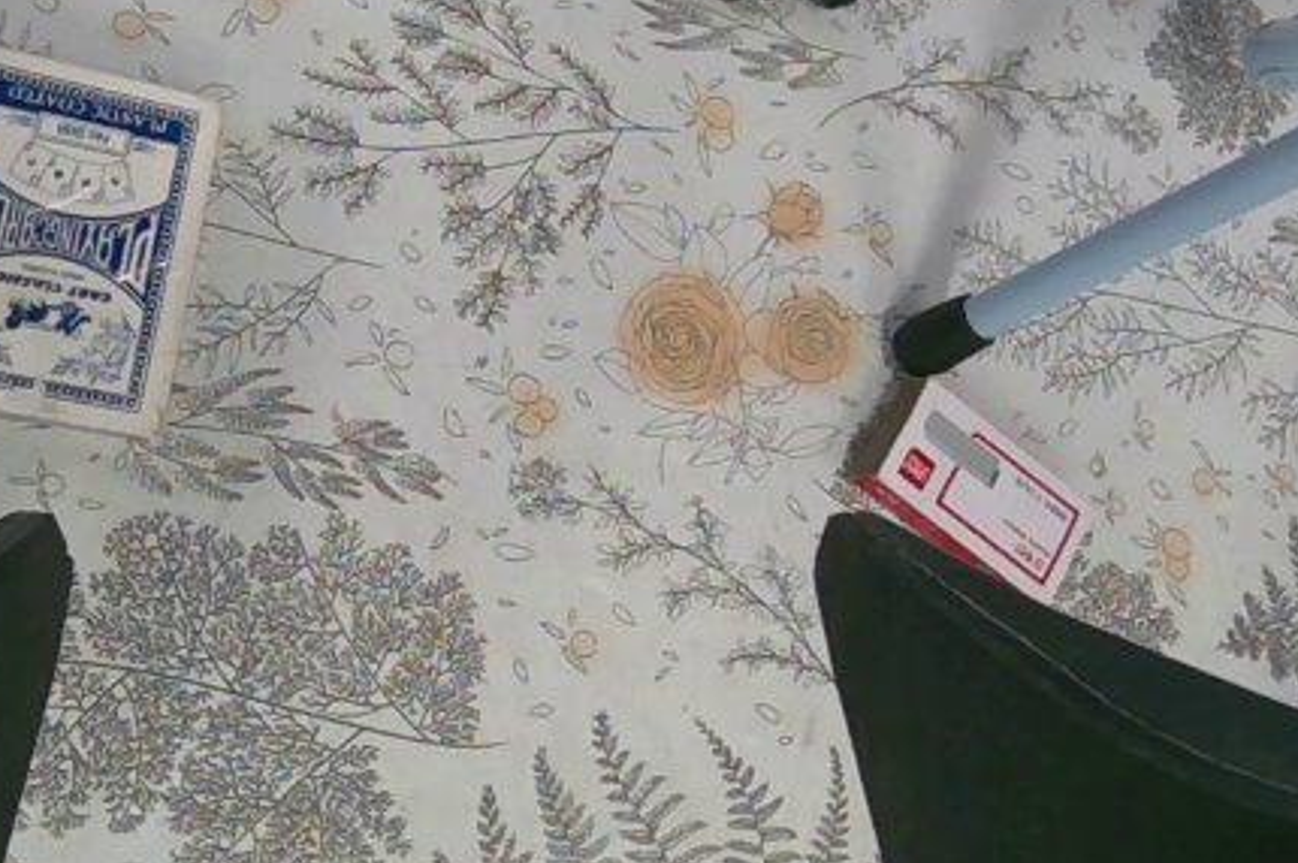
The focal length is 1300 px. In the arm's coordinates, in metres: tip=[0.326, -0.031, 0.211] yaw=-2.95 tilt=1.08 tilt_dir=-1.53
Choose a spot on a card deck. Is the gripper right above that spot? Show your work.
Card deck: pixel (61, 236)
Spot straight below the gripper: (258, 571)
Offset right in the image ≈ -0.053 m
Offset up in the image ≈ 0.080 m
Image right, in the arm's axes = (cos(yaw), sin(yaw)) = (cos(-2.95), sin(-2.95)) = (-0.982, -0.190)
Image up, in the arm's axes = (-sin(yaw), cos(yaw)) = (0.190, -0.982)
Move = offset right * image right + offset up * image up = -0.053 * (-0.982, -0.190) + 0.080 * (0.190, -0.982) = (0.067, -0.068) m
Target = tip + move = (0.326, -0.031) + (0.067, -0.068) = (0.393, -0.099) m
Length of the move = sqrt(0.067^2 + (-0.068)^2) = 0.095 m
Lined up (within 0.02 m)? 0.095 >= 0.02, so no
